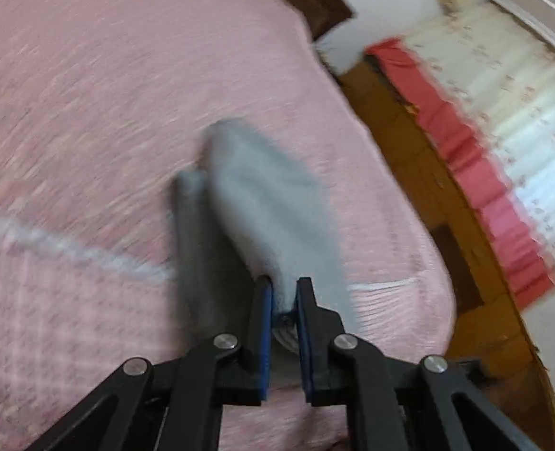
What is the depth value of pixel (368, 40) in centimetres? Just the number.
255
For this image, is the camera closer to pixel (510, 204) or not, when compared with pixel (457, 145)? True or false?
true
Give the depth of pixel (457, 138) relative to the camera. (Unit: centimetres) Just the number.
218
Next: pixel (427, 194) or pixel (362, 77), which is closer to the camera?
pixel (427, 194)
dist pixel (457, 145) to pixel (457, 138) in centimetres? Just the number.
7
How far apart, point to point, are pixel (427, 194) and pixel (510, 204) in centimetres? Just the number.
80
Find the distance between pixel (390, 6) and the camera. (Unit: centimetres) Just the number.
222
